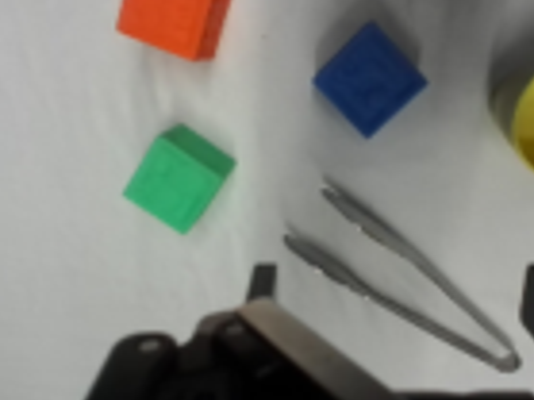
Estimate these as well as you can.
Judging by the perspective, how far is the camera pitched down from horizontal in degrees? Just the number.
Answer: 71
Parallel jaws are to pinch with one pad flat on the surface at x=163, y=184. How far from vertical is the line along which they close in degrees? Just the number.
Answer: 1
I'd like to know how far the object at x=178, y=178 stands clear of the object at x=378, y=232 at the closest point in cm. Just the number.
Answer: 6.7
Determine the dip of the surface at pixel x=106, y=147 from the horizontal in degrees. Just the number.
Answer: 0
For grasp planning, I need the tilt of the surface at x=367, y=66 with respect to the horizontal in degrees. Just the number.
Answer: 4
